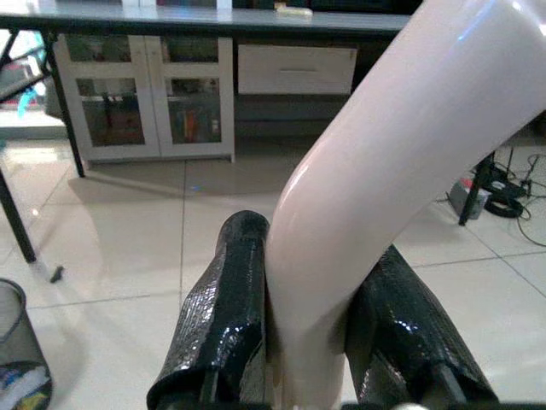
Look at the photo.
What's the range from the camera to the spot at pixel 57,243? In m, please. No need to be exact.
Approximately 1.03 meters.
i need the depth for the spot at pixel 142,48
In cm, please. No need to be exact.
Maybe 123 centimeters.
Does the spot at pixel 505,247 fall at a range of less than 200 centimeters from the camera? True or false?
True.
